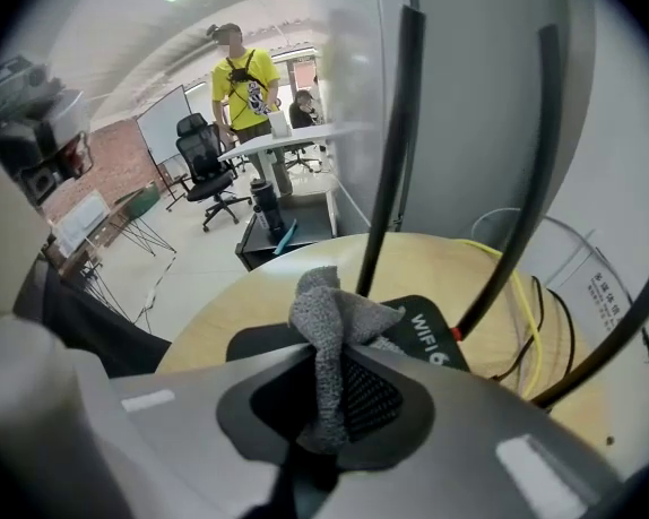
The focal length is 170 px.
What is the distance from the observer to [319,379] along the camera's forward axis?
9.3 cm

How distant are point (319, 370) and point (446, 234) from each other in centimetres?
39.5

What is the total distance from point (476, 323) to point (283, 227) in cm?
65.8

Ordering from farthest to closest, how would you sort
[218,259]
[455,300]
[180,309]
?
[218,259] > [180,309] > [455,300]

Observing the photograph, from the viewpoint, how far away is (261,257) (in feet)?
2.054

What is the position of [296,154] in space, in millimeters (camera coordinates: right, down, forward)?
(-437, -1645, 2420)

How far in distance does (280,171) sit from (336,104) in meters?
0.942

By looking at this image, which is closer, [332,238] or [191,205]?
[332,238]

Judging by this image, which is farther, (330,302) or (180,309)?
(180,309)

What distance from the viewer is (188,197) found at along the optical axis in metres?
1.380

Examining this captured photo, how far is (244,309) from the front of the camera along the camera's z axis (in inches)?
7.41

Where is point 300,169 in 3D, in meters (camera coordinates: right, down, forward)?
(-0.388, -1.435, 2.519)

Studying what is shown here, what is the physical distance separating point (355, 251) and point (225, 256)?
1.469 meters

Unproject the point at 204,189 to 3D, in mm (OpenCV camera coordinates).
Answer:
(-1183, -690, 1418)

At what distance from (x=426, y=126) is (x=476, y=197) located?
21.5 centimetres

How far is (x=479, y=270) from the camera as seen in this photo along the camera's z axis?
176mm

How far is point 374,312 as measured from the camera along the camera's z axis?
0.108 metres

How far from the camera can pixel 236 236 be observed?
1.538 m

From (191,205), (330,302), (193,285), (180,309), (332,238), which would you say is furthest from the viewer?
(191,205)

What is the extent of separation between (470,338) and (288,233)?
0.590 m

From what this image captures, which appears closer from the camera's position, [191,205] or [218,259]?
[218,259]

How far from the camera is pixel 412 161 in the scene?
215mm

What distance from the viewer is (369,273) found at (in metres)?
0.117
